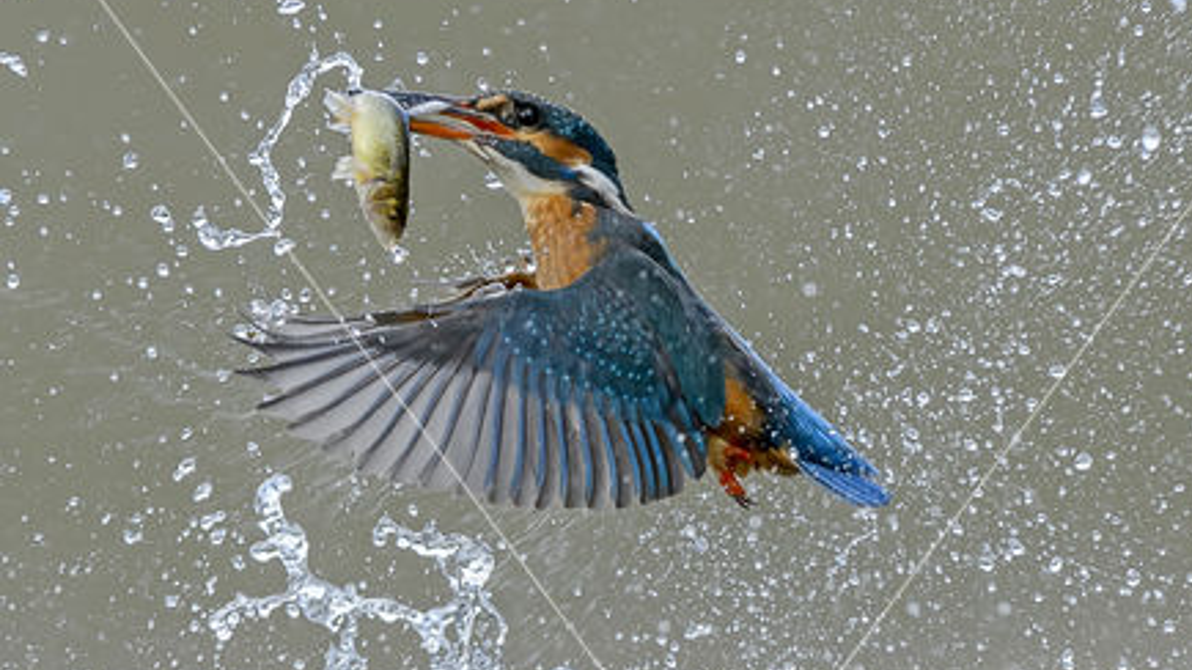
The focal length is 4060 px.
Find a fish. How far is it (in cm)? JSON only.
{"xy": [374, 157], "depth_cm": 102.7}
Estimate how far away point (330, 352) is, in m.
1.06
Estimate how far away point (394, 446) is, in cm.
106.5
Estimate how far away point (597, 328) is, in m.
1.09
